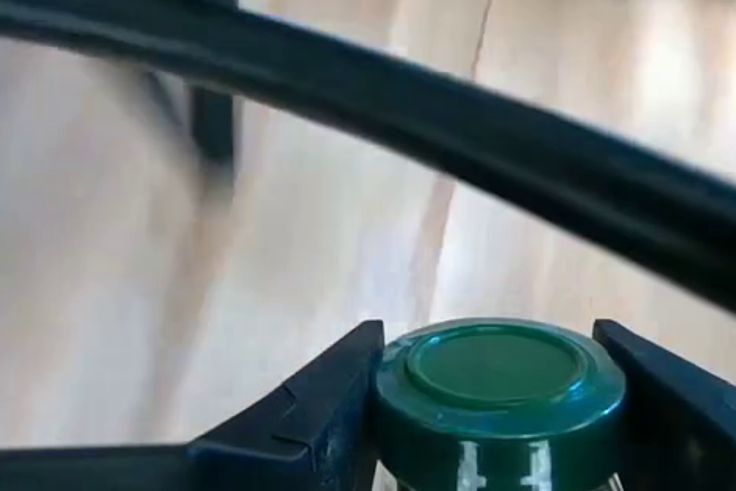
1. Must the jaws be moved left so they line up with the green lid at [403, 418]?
Yes.
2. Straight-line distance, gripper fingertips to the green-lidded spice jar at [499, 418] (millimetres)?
36
